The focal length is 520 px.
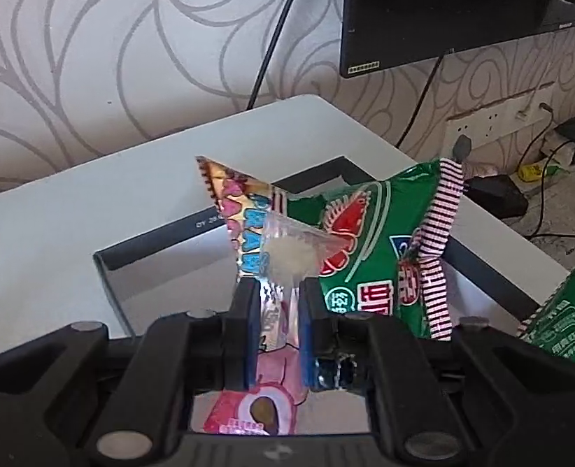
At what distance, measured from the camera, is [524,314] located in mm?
250

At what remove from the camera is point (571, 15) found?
2.335 feet

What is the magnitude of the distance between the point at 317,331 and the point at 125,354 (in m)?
0.04

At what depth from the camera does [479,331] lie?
0.326ft

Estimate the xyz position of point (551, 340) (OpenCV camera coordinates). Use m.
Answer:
(0.099, 0.043, 0.178)

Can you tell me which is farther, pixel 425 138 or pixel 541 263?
pixel 425 138

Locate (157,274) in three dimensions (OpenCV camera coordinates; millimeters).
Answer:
(-74, 24, 293)

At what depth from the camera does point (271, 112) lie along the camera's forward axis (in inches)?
18.14

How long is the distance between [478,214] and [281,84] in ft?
1.05

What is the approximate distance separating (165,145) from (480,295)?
27.2cm

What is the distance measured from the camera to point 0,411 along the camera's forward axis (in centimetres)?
6.4

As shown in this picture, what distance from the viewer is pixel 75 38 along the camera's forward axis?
1.426 feet

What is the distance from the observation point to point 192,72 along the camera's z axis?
52.4 cm

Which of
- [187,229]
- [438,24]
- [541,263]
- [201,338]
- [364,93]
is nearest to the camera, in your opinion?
[201,338]

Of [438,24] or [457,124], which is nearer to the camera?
[438,24]

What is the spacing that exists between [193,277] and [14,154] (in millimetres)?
289

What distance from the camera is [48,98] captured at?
455mm

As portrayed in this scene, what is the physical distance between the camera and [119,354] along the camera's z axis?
94 mm

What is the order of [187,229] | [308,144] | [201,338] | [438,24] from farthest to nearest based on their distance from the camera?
[438,24], [308,144], [187,229], [201,338]

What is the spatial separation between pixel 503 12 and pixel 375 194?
20.77 inches

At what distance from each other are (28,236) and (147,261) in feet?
0.36

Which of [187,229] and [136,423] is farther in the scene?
[187,229]

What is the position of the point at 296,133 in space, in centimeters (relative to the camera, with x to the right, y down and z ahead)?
(0.7, -8.3, 43.4)
